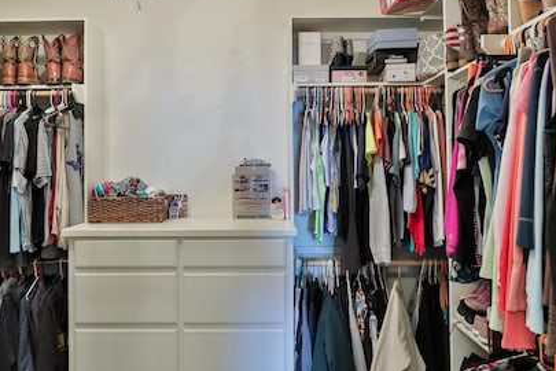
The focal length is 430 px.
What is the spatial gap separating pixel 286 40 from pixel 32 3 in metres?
1.60

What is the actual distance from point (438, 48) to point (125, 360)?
2.21m

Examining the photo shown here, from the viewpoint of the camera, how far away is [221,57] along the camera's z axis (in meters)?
2.61

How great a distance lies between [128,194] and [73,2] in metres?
1.29

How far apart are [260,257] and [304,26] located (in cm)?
139

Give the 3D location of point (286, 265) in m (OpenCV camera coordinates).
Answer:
(0.04, 0.39, 2.13)

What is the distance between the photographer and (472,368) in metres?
1.73

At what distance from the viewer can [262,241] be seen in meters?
2.11

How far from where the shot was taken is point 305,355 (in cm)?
226

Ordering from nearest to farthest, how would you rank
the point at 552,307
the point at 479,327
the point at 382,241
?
the point at 552,307 → the point at 479,327 → the point at 382,241

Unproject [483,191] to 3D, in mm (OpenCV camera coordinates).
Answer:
(703, 18, 1501)

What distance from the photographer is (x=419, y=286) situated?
2495 mm

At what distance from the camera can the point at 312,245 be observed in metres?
2.62

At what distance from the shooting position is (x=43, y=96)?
2437mm

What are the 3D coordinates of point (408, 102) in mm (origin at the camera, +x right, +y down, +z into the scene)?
(703, -453, 2331)

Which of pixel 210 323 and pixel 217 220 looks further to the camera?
pixel 217 220

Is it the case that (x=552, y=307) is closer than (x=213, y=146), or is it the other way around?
(x=552, y=307)

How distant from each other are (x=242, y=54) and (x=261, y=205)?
95 cm

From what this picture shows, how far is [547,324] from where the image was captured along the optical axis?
1093mm

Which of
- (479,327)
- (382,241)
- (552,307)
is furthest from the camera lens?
(382,241)

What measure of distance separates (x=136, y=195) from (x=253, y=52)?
43.7 inches

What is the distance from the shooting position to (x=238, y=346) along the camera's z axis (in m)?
2.12

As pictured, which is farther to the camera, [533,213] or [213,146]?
[213,146]
